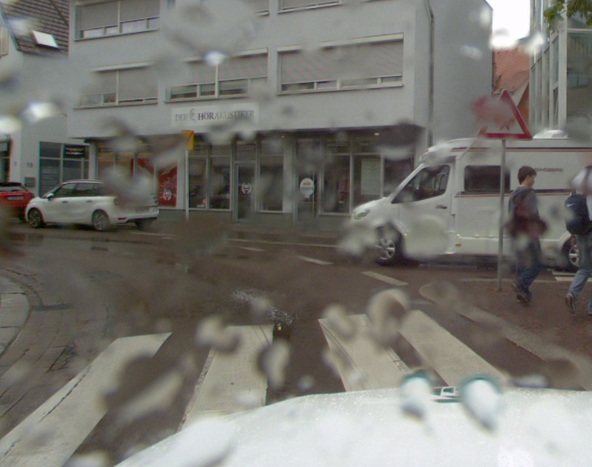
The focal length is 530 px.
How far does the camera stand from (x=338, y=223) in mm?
18078

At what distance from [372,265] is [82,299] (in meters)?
4.79

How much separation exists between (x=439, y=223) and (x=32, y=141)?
22680 mm

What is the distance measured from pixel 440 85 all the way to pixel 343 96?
10.7ft

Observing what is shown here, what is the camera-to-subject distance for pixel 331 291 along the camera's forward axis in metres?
8.12

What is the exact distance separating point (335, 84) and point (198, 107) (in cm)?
547

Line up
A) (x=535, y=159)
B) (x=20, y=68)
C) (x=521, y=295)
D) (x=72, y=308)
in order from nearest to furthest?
(x=521, y=295) < (x=72, y=308) < (x=535, y=159) < (x=20, y=68)

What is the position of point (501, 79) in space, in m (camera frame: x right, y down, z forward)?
(12.37, -9.24, 29.69)

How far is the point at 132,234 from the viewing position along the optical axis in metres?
18.6

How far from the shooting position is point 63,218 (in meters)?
20.1

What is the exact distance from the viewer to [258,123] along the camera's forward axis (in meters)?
18.6

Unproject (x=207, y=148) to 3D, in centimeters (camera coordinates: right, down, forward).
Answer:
(-303, -318, 2139)

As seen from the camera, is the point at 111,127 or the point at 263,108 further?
the point at 111,127

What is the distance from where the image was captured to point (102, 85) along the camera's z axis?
2336 centimetres

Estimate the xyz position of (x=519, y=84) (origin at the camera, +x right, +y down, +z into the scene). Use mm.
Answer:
(12277, -8166, 26920)

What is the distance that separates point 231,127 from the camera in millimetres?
19342

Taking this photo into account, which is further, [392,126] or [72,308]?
[392,126]

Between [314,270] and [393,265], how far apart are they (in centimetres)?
182

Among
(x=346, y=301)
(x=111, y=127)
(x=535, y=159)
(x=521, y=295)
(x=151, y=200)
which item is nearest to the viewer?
(x=521, y=295)

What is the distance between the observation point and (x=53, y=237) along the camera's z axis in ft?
66.8

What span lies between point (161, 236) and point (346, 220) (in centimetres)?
552

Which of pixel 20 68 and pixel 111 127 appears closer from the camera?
pixel 111 127

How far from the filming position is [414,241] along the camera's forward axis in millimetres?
11126
